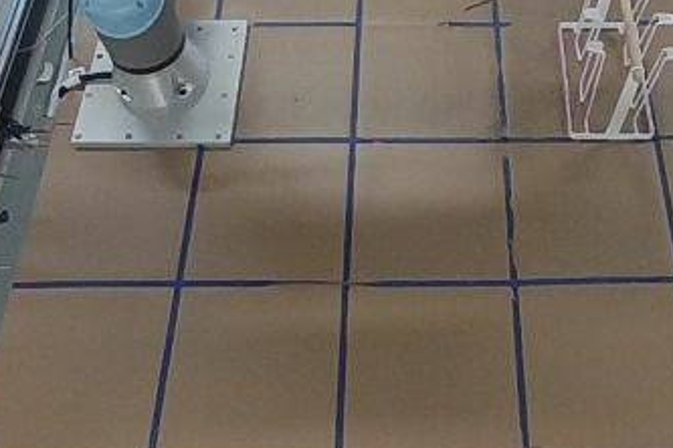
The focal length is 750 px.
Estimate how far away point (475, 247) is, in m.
1.088
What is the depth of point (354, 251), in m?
1.086
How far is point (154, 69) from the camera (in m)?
1.130
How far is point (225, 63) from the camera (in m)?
1.244
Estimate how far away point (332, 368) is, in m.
1.003
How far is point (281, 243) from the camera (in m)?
1.093
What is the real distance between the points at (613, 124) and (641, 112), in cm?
5.7
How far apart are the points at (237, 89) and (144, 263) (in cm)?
31.9
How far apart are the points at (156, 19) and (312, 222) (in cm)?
36.5
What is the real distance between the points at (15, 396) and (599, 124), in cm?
92.2
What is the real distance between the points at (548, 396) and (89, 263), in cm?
67.6
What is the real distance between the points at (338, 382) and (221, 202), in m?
0.330
